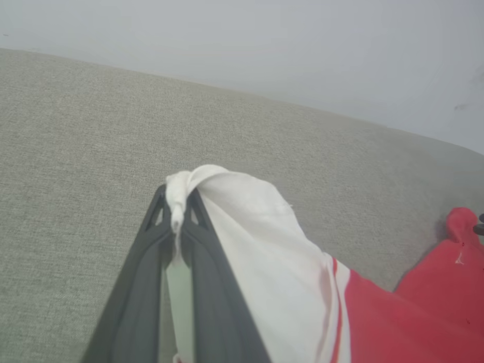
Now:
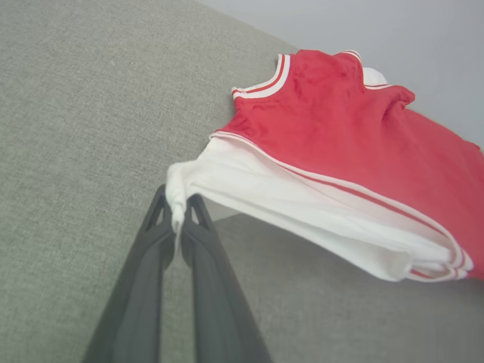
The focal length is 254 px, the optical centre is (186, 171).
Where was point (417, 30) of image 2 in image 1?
[316, 40]
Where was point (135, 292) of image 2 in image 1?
on the gripper
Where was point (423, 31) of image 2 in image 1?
[321, 39]
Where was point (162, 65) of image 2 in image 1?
[6, 162]
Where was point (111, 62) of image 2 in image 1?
out of view
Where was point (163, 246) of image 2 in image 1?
on the gripper
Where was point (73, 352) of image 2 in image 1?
out of view
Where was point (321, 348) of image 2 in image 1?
out of view
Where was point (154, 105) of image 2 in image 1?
out of view
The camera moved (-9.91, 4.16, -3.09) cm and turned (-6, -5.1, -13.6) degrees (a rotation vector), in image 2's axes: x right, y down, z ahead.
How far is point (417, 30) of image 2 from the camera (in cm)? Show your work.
Match in image 1: (316, 40)
Lens distortion: too large to triangulate
Estimated depth ~ 49.8 cm
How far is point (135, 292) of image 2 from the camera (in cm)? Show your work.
Match in image 1: it moves with the camera, so can't triangulate
Estimated depth ~ 6.0 cm
